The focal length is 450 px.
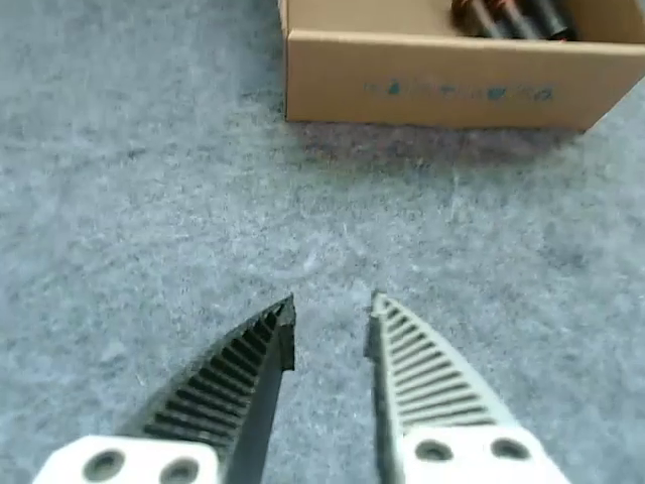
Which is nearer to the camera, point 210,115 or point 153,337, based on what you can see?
point 153,337

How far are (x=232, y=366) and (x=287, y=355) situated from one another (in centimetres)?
2.4

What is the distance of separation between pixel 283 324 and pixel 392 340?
29 millimetres

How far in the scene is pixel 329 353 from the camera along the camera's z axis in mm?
173

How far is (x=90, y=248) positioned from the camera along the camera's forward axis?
0.184m

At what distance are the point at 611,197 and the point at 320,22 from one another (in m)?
0.165

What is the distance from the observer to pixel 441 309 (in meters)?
0.183

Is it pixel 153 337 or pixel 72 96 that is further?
pixel 72 96

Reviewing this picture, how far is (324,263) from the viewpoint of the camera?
0.187 m

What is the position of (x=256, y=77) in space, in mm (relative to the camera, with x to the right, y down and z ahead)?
(-32, -81, 224)

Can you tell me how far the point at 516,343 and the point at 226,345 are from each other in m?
0.124

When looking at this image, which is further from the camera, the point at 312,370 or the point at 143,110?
the point at 143,110

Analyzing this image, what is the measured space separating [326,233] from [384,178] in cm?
3.9

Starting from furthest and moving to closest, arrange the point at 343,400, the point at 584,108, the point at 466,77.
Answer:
1. the point at 584,108
2. the point at 466,77
3. the point at 343,400

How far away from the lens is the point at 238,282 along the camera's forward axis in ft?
0.597

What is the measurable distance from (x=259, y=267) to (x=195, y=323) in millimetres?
33

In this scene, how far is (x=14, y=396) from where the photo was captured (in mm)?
160

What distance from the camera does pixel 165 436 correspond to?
80 mm

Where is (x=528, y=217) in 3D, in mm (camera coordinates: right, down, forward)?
(92, -11, 203)

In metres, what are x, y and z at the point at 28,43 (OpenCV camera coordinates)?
(-0.145, -0.097, 0.224)

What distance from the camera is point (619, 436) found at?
0.168 metres

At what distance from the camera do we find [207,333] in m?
0.173

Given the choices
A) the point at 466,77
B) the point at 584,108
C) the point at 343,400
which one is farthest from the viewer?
the point at 584,108
